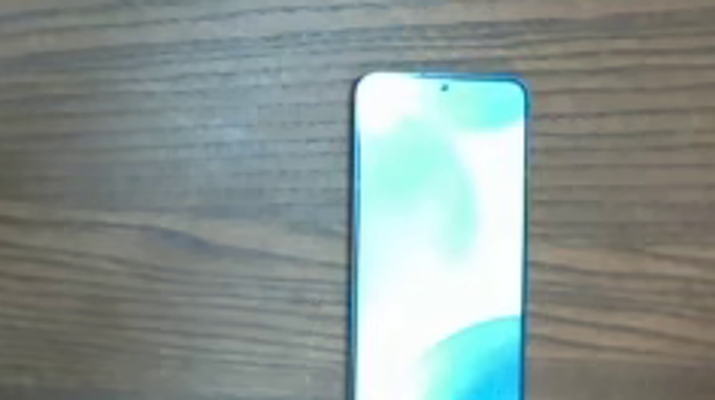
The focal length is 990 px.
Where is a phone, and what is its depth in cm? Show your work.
Pixel: (434, 119)
Edge pixels: (352, 261), (524, 263)
Size in pixels = √((524 − 352)² + (263 − 261)²) = 172 px
Real size ≈ 7.5 cm
Distance = focal length × real size / size in pixels = 990 × 7.5 / 172 = 43.2 cm
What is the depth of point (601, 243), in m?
0.43
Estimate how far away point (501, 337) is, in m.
0.42
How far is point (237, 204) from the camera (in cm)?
41.0
